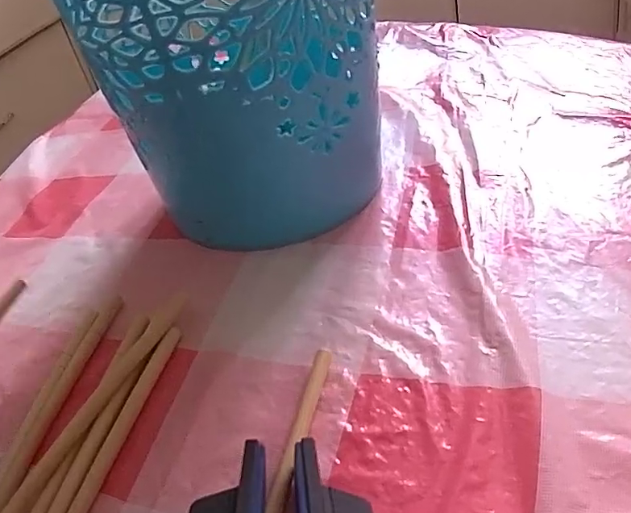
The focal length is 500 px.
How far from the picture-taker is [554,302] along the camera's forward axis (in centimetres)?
15.1

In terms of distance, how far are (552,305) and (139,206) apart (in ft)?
0.64

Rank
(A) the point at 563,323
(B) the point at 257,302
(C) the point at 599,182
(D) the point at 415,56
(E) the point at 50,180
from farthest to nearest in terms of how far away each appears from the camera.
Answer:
(D) the point at 415,56, (E) the point at 50,180, (C) the point at 599,182, (B) the point at 257,302, (A) the point at 563,323

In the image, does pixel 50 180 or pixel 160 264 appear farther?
pixel 50 180

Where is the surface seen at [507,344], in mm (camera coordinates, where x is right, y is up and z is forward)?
(59, -25, 142)

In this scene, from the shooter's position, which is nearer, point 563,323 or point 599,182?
point 563,323

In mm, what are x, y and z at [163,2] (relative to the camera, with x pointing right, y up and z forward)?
(-40, 73, 122)

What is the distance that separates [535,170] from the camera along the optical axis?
0.21 metres

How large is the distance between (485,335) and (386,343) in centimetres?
3.1

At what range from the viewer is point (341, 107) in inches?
6.62

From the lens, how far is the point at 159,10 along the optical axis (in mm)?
125

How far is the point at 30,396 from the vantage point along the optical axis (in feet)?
0.52

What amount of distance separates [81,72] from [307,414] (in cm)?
159.0

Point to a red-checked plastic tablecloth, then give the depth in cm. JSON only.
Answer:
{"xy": [563, 360], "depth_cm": 13.4}

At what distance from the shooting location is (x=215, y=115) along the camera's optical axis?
0.15 metres

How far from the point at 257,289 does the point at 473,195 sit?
3.82 inches

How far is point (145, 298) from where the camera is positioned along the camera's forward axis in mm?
187

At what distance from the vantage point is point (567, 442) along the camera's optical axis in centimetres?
11.4
